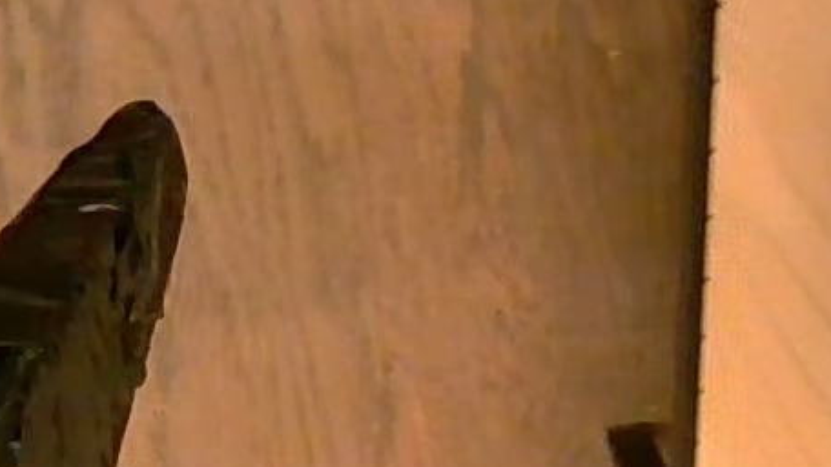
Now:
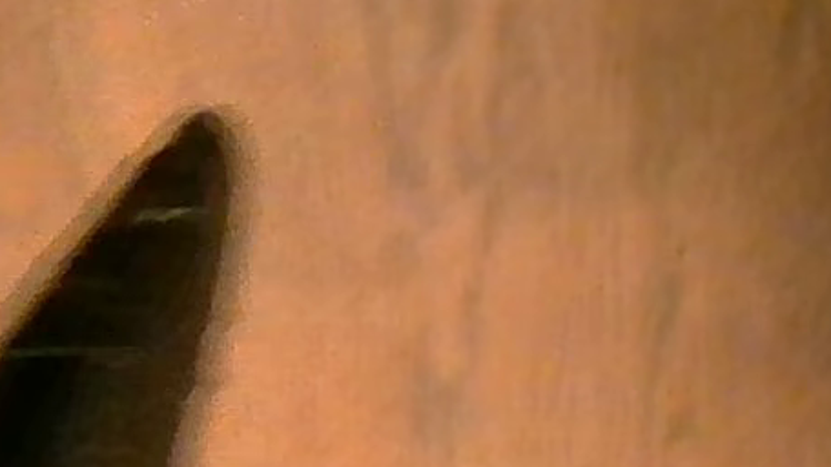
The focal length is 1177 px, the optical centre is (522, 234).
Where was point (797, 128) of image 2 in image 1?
[495, 226]
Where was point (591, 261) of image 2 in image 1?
[287, 386]
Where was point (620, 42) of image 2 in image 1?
[277, 154]
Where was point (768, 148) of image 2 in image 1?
[466, 250]
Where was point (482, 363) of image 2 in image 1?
out of view
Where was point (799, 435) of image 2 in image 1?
out of view
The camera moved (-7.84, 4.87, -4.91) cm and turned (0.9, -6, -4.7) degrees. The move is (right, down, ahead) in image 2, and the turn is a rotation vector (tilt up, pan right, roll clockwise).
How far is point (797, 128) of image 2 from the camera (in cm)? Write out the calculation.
In image 1: (495, 226)
Lens distortion: small
Without the rotation = (495, 226) rotated by (-0.9, 6, 4.7) degrees = (618, 247)
Parallax in x = 618 - 797 = -179 px
Pixels from centre = 618 - 522 = 96 px
Depth = (focal length * move right - pixels from centre * move ahead) / parallax = (1177 * (-7.84) - 96 * (-4.91)) / (-179) = (-9227.68 - (-471.36)) / (-179) = -8756.32 / (-179) = 48.9 cm
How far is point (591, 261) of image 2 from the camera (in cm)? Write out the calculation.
In image 1: (287, 386)
Lens distortion: small
Without the rotation = (287, 386) rotated by (-0.9, 6, 4.7) degrees = (400, 388)
Parallax in x = 400 - 591 = -191 px
Pixels from centre = 400 - 522 = -122 px
Depth = (focal length * move right - pixels from centre * move ahead) / parallax = (1177 * (-7.84) - (-122) * (-4.91)) / (-191) = (-9227.68 - 599.02) / (-191) = -9826.7 / (-191) = 51.4 cm
